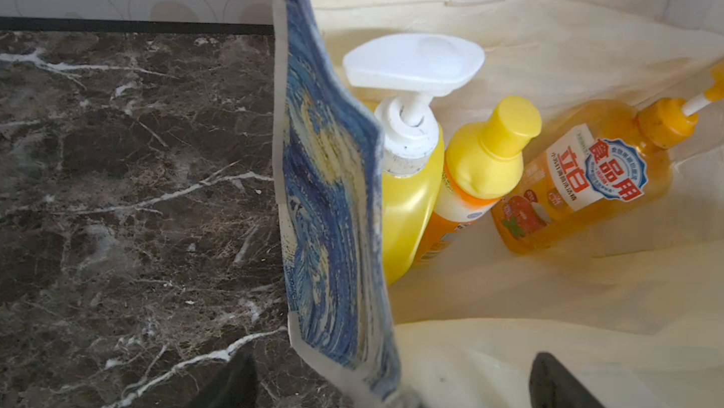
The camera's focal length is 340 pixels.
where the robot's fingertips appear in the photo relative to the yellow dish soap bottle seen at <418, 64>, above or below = below
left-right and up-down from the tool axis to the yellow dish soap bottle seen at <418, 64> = 0.9cm right and 6.7cm up
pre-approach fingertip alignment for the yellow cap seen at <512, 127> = 6.7cm right and 2.8cm up
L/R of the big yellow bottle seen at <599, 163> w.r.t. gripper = right
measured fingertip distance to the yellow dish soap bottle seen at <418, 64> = 9.5cm
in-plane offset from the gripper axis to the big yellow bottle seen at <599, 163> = 18.0cm right and 3.2cm down
